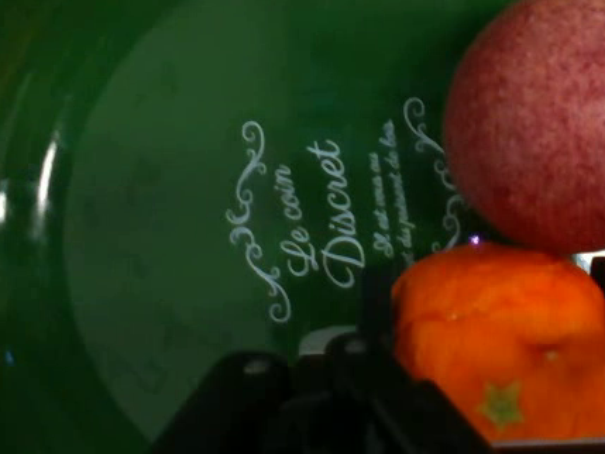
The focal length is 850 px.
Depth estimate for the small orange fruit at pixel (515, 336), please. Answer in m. around 0.162 meters
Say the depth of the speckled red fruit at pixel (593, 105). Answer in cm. around 15.8 centimeters
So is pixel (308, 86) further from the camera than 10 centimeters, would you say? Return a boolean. true
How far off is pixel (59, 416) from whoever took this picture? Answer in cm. around 23.6 centimeters
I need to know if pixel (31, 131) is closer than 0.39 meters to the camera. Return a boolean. true
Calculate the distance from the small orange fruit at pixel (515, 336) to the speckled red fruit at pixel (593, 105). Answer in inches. around 1.8 inches
